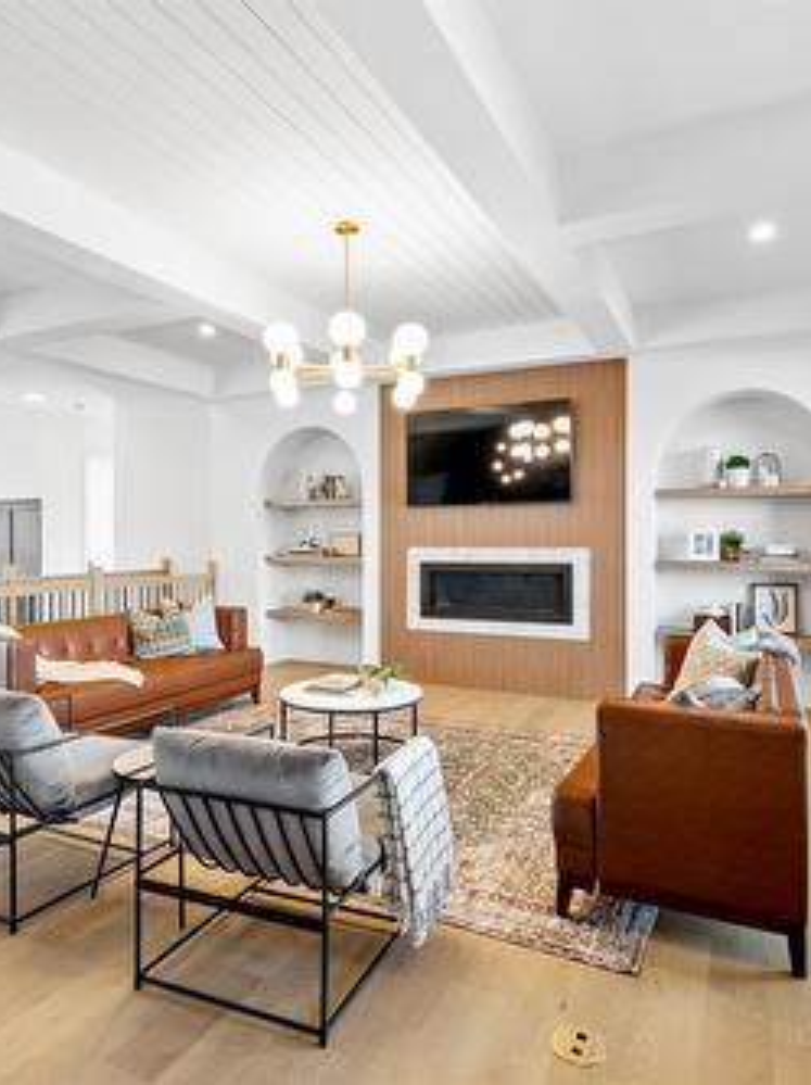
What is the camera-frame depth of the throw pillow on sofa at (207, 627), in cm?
562.3
